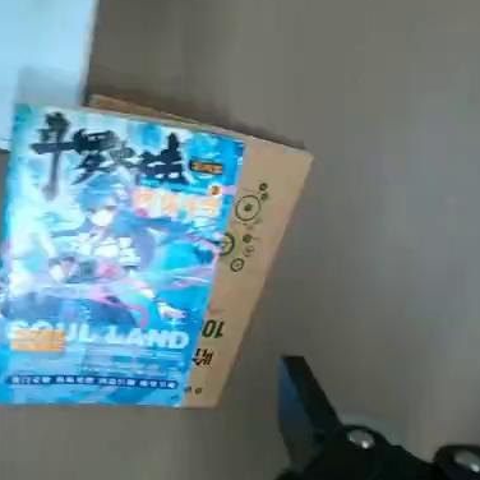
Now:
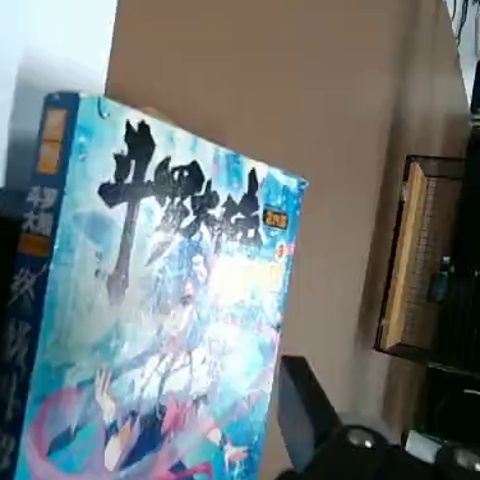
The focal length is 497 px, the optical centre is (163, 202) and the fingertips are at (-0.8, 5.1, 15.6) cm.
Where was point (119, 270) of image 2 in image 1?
[52, 185]
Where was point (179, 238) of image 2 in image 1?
[99, 172]
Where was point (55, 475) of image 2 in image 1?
[19, 268]
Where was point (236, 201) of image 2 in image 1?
[155, 153]
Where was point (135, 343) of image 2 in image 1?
[68, 223]
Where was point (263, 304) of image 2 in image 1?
[195, 223]
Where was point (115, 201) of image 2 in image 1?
[43, 151]
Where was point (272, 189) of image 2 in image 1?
[200, 147]
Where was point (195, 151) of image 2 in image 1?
[109, 124]
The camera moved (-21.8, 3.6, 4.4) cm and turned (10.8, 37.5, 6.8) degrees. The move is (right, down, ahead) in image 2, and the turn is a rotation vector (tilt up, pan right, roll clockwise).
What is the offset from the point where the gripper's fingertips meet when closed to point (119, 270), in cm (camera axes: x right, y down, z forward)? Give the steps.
Match in image 1: (52, 185)
Lens distortion: small
Without the rotation = (52, 185) rotated by (-10.8, -37.5, -6.8) degrees = (-434, 348)
Disparity in x = -434 - 119 = -553 px
Pixels from centre = -434 - 163 = -597 px
Depth = (focal length × move right - pixels from centre × move ahead) / disparity = (497 × (-21.8) - (-597) × 4.4) / (-553) = (-10834.6 - (-2626.8)) / (-553) = -8207.8 / (-553) = 14.8 cm
Right of the camera = (x - centre x) × depth / focal length = (119 - 163) × 14.8 / 497 = -1.3 cm
Down from the camera = (y - centre y) × depth / focal length = (270 - 202) × 14.8 / 497 = 2.0 cm
Offset = (right, down, depth) - fingertips = (-1.3, 2.0, 14.8) - (-0.8, 5.1, 15.6) = (-0.5, -3.1, -0.8) cm
Would the fingertips close on that exact spot? no
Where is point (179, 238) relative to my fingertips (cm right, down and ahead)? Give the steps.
Match in image 1: (99, 172)
Lens distortion: small
Without the rotation = (99, 172) rotated by (-10.8, -37.5, -6.8) degrees = (-333, 314)
Disparity in x = -333 - 179 = -512 px
Pixels from centre = -333 - 163 = -496 px
Depth = (focal length × move right - pixels from centre × move ahead) / disparity = (497 × (-21.8) - (-496) × 4.4) / (-512) = (-10834.6 - (-2182.4)) / (-512) = -8652.2 / (-512) = 16.9 cm
Right of the camera = (x - centre x) × depth / focal length = (179 - 163) × 16.9 / 497 = 0.5 cm
Down from the camera = (y - centre y) × depth / focal length = (238 - 202) × 16.9 / 497 = 1.2 cm
Offset = (right, down, depth) - fingertips = (0.5, 1.2, 16.9) - (-0.8, 5.1, 15.6) = (1.3, -3.9, 1.3) cm
Would the fingertips close on that exact spot? no
